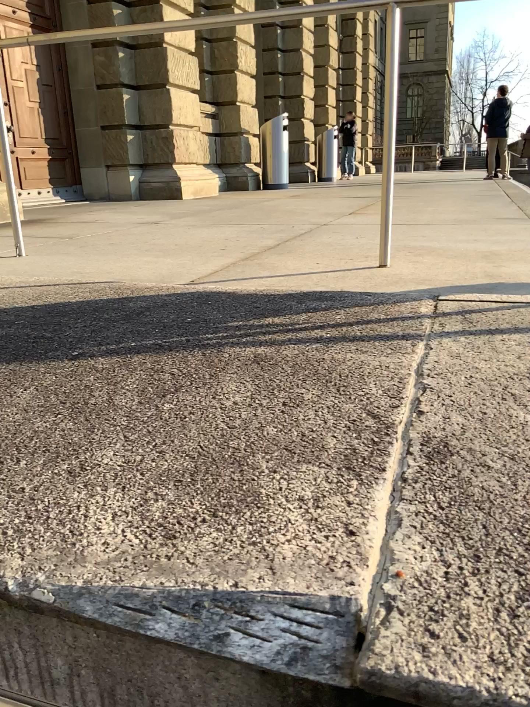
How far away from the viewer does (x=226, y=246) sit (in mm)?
3275

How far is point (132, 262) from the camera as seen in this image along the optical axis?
2.65 meters

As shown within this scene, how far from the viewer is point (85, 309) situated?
5.31 feet

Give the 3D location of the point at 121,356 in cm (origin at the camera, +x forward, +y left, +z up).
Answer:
(120, 29, -2)

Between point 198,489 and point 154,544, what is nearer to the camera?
point 154,544

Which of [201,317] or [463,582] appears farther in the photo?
[201,317]

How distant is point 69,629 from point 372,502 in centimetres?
42

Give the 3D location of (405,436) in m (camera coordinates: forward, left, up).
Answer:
(0.83, -0.20, -0.13)

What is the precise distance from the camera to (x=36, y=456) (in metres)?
0.82

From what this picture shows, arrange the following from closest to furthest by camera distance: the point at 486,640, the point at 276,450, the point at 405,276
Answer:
1. the point at 486,640
2. the point at 276,450
3. the point at 405,276

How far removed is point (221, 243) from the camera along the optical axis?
342cm

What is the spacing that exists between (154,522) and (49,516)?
0.13m

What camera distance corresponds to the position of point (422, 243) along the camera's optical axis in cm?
301

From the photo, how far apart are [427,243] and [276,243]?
852mm

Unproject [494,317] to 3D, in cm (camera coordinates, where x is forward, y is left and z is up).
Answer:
(144, -57, 7)

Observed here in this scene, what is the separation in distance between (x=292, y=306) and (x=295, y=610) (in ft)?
3.69

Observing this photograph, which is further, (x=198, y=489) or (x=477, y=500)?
(x=198, y=489)

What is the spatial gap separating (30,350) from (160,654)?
754mm

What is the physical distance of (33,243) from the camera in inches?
136

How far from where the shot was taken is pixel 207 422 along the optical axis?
891 millimetres

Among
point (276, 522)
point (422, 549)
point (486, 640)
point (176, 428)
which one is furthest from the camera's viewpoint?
point (176, 428)

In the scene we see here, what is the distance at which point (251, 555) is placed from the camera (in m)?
0.61

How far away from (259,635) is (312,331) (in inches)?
34.4
